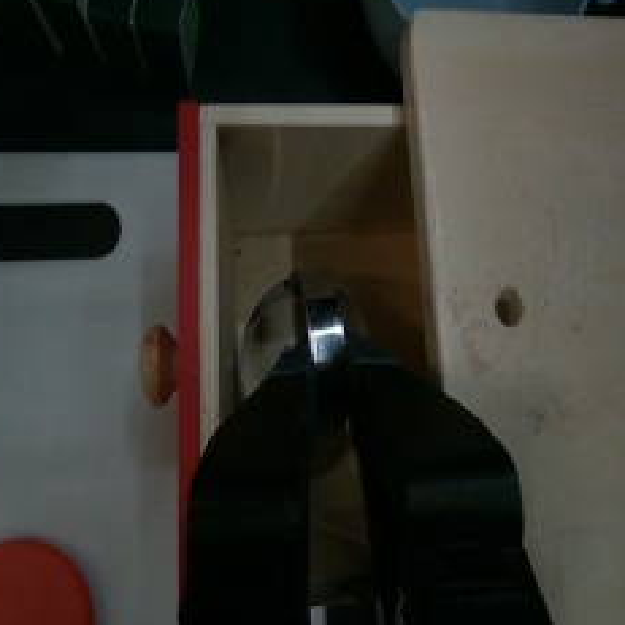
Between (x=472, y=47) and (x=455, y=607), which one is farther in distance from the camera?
(x=472, y=47)

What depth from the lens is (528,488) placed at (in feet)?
0.365

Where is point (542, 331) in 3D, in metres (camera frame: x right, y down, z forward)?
(0.064, 0.004, 0.119)

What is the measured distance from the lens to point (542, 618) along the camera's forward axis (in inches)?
2.53

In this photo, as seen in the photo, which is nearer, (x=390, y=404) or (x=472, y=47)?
(x=390, y=404)

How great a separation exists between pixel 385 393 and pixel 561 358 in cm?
5.7

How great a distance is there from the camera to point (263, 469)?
7.4cm

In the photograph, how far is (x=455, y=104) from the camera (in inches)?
5.01

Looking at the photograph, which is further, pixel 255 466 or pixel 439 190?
pixel 439 190

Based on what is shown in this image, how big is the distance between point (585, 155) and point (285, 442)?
0.115 m

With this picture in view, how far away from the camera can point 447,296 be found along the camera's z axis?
117mm

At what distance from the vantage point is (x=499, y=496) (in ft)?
0.235

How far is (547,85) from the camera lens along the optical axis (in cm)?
13.2

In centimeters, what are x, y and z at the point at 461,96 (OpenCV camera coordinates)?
(4.5, -4.9, 12.8)

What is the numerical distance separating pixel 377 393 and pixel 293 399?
0.019m

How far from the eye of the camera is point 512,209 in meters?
0.124

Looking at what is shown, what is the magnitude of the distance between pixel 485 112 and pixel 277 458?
10.2 centimetres
